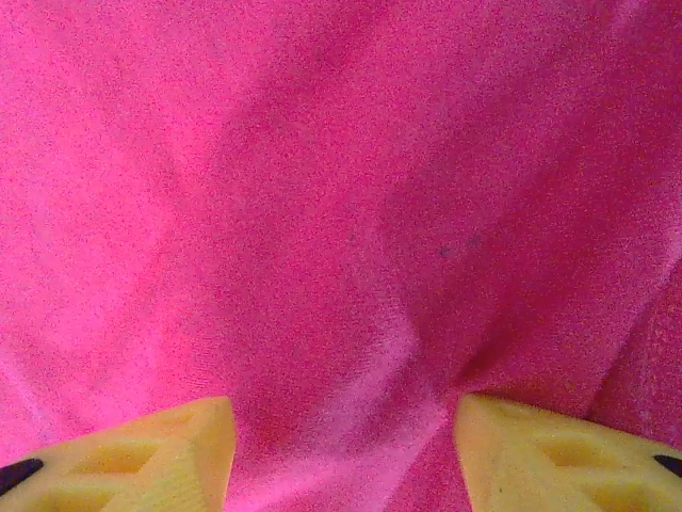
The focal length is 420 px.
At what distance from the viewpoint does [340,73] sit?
0.258 feet

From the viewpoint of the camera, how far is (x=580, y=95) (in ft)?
0.229

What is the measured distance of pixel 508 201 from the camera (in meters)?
0.077

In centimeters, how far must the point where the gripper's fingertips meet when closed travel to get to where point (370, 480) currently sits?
2.2

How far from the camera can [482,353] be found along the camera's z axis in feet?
0.280

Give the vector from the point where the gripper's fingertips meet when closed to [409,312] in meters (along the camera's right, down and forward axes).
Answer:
(0.013, -0.024, -0.008)

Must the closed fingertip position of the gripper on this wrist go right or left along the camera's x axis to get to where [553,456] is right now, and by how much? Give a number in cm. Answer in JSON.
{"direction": "right", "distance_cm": 3.6}

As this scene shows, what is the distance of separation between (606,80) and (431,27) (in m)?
0.031

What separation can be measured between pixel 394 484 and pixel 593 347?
58 mm

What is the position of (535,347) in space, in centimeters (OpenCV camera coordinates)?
(3.8, 1.8, 8.1)

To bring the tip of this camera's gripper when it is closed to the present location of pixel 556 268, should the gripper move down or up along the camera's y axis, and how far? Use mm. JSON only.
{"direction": "up", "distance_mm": 33}

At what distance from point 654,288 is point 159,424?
9.2 centimetres

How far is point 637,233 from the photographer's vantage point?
0.071 metres

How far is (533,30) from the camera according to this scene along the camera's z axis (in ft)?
0.224

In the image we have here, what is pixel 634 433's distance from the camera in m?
0.079

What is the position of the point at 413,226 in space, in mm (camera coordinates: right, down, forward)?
(14, -6, 83)

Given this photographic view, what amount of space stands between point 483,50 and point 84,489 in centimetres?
9.2

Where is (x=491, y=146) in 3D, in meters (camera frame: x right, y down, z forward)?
(0.027, -0.020, 0.075)

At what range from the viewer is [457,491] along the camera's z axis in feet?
0.313

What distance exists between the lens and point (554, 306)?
0.079 m

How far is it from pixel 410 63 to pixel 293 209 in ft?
0.119
